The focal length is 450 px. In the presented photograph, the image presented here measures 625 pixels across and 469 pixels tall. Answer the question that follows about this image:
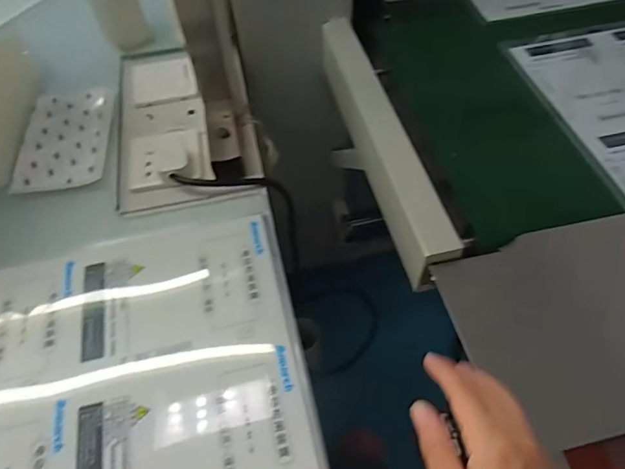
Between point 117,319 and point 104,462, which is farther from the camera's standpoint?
point 117,319

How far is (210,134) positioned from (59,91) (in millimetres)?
258

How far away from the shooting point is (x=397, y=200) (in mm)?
476

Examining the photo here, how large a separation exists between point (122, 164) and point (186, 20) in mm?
187

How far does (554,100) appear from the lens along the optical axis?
57.8 centimetres

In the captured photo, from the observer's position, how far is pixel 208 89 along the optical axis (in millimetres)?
568

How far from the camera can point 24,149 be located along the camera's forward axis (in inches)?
22.31

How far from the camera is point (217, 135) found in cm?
53.7

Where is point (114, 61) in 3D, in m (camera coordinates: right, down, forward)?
(-0.290, -0.254, 0.666)

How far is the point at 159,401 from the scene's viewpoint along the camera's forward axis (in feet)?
1.21

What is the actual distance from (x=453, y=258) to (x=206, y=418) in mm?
267

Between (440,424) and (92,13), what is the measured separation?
702 millimetres

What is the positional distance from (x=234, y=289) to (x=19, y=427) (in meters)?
0.20

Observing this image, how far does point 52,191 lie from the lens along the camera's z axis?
0.54 meters

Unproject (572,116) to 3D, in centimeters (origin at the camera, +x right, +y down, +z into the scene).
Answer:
(32.7, -14.8, 56.4)

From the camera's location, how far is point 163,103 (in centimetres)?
63.6

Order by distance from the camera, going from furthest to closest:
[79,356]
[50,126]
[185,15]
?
1. [50,126]
2. [185,15]
3. [79,356]

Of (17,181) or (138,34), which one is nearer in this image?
(17,181)

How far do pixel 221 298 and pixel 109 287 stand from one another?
10.8 cm

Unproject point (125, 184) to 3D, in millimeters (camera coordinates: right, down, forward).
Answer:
(-223, -59, 543)

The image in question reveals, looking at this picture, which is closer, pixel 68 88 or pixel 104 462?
pixel 104 462

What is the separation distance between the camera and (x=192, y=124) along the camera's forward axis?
23.97 inches

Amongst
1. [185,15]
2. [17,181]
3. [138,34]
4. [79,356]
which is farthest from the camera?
[138,34]
